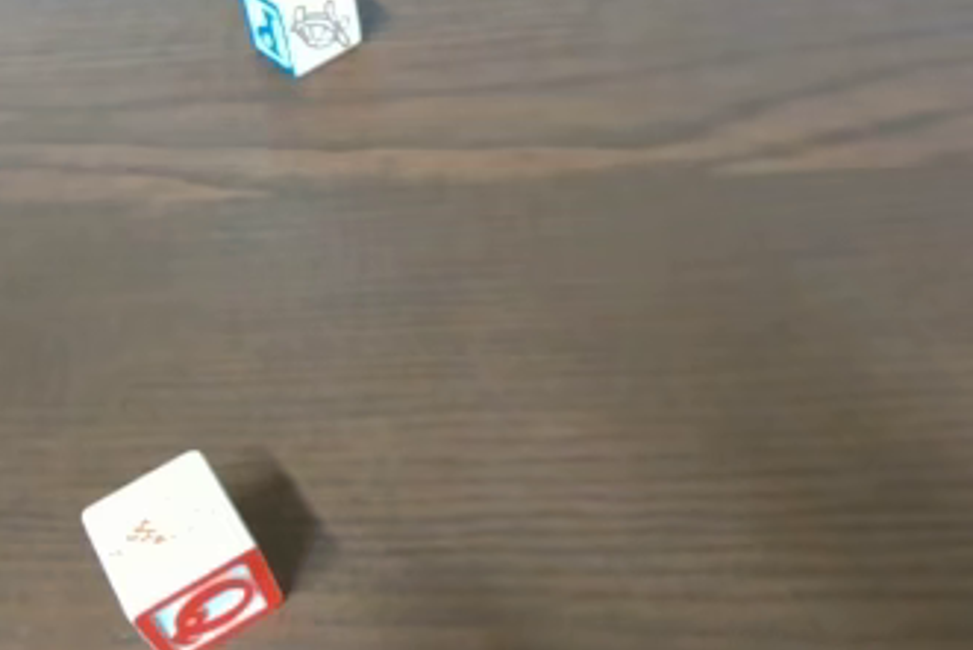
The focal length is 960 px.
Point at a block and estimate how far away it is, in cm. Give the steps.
Position in the image: (183, 563)
Edges: (136, 483), (224, 639)
Size in pixels = √((224 − 136)² + (639 − 483)²) = 179 px
Real size ≈ 4.0 cm
Distance from the camera = focal length × real size / size in pixels = 960 × 4.0 / 179 = 21.5 cm
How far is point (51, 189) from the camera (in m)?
0.322
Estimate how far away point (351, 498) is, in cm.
23.7
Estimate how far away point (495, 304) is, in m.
0.269
